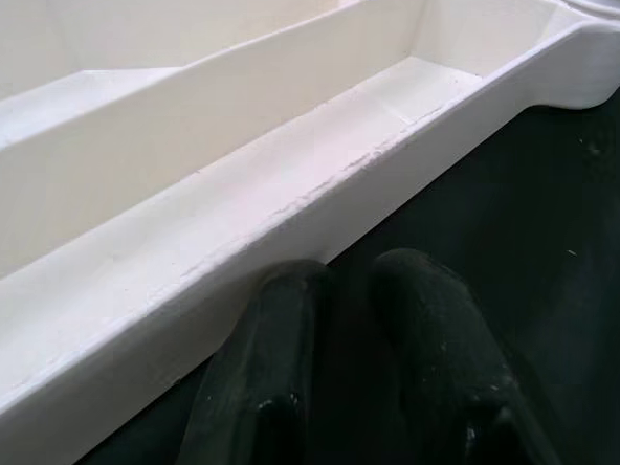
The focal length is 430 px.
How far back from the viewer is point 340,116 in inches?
7.09

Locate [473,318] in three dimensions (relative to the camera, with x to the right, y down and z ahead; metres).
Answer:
(0.026, 0.013, 0.066)

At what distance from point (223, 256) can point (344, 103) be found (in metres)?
0.134

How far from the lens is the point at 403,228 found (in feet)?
0.433

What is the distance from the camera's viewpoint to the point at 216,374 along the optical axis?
62 mm

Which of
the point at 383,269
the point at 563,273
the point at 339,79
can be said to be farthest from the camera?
the point at 339,79

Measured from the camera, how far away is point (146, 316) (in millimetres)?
65

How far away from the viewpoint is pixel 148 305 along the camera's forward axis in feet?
0.210

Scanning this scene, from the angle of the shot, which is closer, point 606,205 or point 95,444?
point 95,444

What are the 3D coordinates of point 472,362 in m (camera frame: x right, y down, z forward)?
(0.023, 0.018, 0.059)

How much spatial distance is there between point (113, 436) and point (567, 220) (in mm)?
149

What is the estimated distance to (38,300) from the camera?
119 mm

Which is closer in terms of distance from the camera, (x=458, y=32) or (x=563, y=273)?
(x=563, y=273)

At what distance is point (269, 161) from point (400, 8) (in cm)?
9.5

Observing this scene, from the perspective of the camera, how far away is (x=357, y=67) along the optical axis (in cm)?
19.1

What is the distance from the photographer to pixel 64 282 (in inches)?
4.85

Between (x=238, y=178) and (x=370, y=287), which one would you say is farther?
(x=238, y=178)

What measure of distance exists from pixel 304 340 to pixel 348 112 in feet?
0.451

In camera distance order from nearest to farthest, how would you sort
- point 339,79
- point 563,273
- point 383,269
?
point 383,269, point 563,273, point 339,79

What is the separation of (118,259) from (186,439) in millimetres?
86

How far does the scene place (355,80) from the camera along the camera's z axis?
0.635 ft

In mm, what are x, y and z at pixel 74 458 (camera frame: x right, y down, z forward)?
(-46, 44, 83)

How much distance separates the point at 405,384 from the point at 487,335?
15 millimetres
